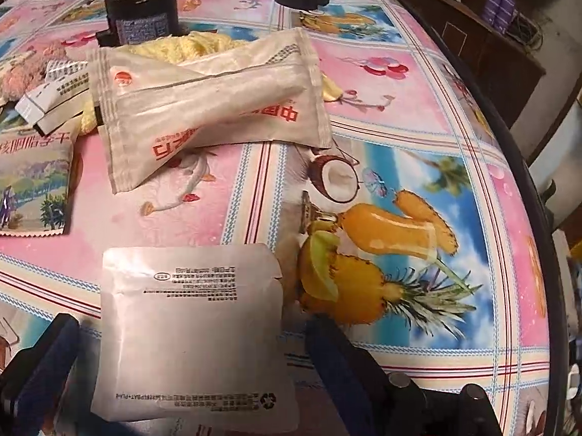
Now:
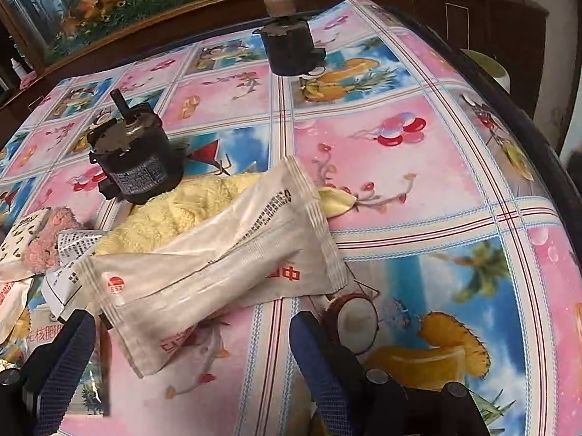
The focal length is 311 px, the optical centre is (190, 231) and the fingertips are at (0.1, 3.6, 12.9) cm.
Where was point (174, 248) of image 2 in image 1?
[184, 66]
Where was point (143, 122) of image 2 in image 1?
out of view
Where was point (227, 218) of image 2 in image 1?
[239, 54]
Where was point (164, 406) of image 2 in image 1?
[138, 222]
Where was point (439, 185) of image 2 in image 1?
[414, 110]
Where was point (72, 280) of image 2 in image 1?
[59, 92]
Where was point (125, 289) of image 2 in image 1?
[131, 84]
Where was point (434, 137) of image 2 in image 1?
[414, 80]
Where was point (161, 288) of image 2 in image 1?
[174, 84]
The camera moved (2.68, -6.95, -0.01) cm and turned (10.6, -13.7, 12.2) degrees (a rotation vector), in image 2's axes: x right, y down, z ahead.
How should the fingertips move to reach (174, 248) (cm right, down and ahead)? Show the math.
In image 1: (184, 66)
Lens distortion: too large to triangulate
Depth by eye ≈ 15.9 cm
Right of the camera = (x - centre x) × depth / focal length = (174 - 190) × 15.9 / 311 = -0.8 cm
Down from the camera = (y - centre y) × depth / focal length = (248 - 231) × 15.9 / 311 = 0.9 cm
From the fingertips = (right, down, depth) - fingertips = (-0.8, 0.9, 15.9) - (0.1, 3.6, 12.9) = (-0.9, -2.7, 3.0) cm
Is that point where the fingertips would close? no
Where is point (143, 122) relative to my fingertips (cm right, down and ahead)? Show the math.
In image 1: out of view, so can't triangulate
Depth by eye ≈ 22.8 cm
Right of the camera ≈ -3.7 cm
Down from the camera ≈ -8.4 cm
From the fingertips = (right, down, depth) - fingertips = (-3.7, -8.4, 22.8) - (0.1, 3.6, 12.9) = (-3.8, -12.0, 9.9) cm
Is that point where the fingertips would close? no
